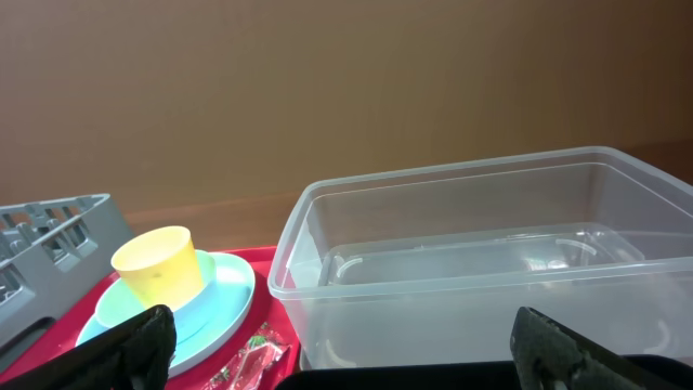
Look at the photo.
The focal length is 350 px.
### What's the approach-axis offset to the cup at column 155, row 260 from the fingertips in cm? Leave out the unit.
20.2

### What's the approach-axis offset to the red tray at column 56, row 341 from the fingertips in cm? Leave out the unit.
20.6

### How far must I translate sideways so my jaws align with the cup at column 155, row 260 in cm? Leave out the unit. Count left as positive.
18.0

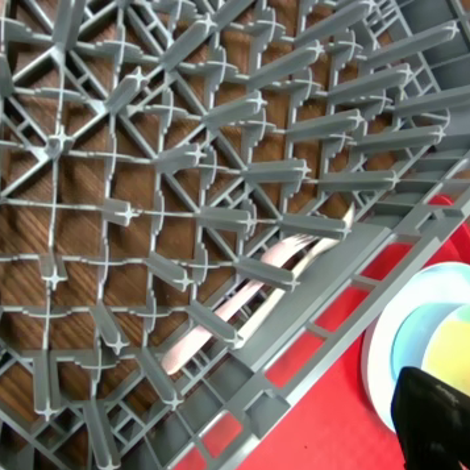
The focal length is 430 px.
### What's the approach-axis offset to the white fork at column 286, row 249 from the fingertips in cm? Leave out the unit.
23.2

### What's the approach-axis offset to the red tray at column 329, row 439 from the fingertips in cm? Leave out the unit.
21.7

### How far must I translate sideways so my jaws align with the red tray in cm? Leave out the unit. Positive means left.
-13.8

